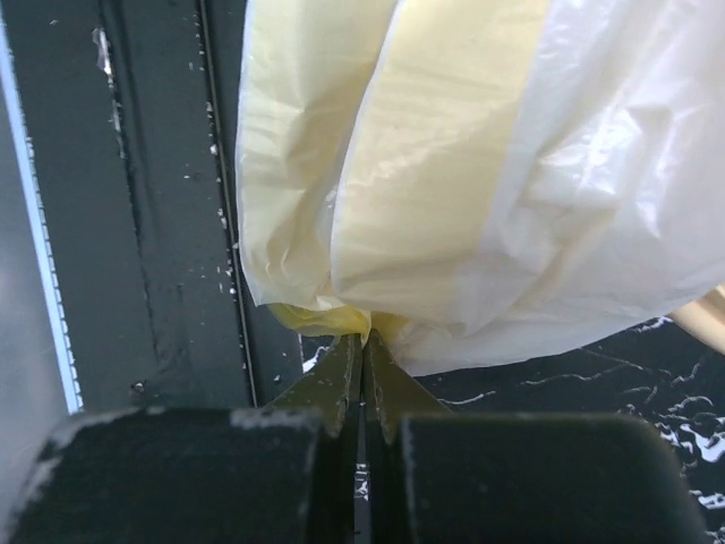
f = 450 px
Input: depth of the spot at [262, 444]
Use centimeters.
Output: 3.3 cm.
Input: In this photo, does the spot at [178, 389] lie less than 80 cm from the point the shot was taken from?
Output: Yep.
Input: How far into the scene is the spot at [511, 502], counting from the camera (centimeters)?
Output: 3.0 cm.
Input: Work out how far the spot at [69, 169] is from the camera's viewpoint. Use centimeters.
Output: 29.5 cm.
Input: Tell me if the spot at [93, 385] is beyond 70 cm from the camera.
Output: Nope.
